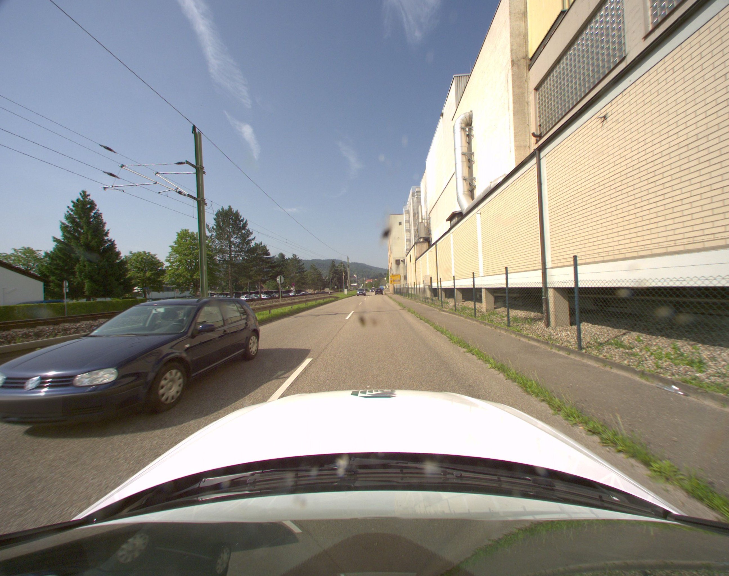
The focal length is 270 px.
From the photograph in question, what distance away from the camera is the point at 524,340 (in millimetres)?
6988

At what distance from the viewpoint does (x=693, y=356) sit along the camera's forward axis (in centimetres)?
428

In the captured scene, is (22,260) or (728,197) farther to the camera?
(22,260)

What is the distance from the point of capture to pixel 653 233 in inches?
177

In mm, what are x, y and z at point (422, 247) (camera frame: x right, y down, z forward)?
(6966, -4987, 35698)

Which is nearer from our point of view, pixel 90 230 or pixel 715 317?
pixel 715 317

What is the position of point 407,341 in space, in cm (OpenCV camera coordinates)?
(108, 156, 779)

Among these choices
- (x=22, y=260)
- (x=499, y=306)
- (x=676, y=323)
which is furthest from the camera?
(x=22, y=260)

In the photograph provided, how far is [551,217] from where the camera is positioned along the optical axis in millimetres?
7176

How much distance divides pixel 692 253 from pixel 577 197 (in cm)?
273

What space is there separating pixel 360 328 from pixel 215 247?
43.3 meters

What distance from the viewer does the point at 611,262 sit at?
211 inches

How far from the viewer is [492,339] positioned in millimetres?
7296

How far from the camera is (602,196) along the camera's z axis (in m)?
5.49

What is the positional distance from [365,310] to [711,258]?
637 inches

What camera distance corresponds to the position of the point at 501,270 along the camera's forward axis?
409 inches

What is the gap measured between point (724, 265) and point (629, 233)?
154 centimetres

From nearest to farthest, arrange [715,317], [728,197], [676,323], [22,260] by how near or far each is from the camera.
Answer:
[728,197] < [715,317] < [676,323] < [22,260]

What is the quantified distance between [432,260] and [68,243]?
4025 cm

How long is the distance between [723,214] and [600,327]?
3.95 metres

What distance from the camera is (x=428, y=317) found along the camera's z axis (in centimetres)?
1285

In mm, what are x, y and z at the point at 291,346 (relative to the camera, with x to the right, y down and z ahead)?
(-2128, 1614, 7414)

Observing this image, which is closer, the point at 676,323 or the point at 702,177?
the point at 702,177
